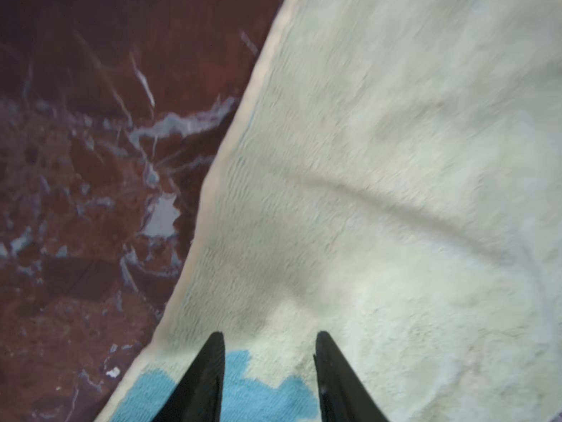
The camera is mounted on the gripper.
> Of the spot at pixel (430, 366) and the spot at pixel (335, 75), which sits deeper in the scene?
The spot at pixel (430, 366) is more distant.
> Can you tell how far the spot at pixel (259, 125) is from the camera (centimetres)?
Its depth is about 10.6 centimetres.
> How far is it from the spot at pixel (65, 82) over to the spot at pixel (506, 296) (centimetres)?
That's roughly 23.5 centimetres.
